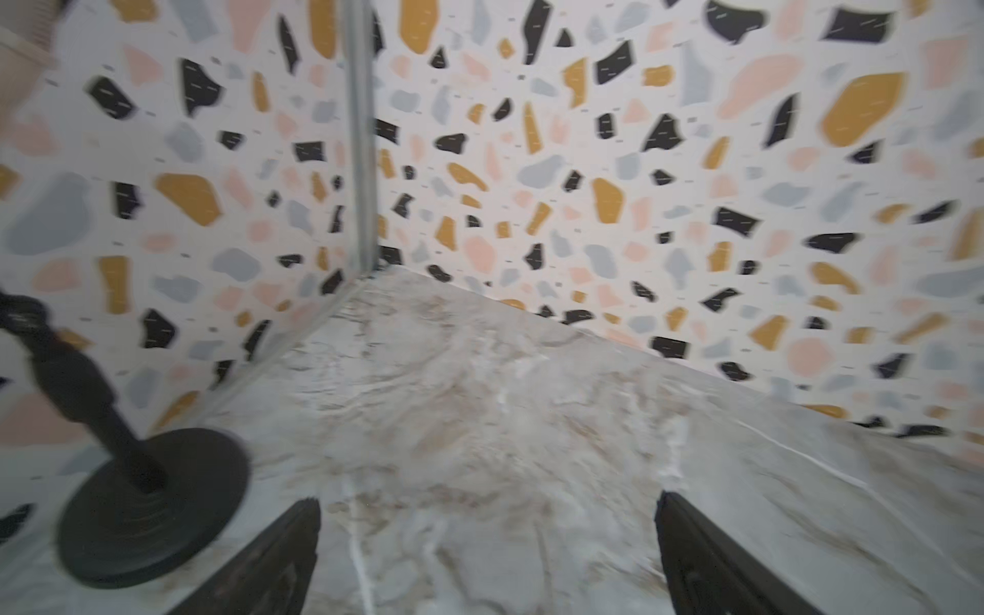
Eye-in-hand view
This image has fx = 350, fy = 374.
finger-to-black stand seen at (155,505) gap	31.0 cm.
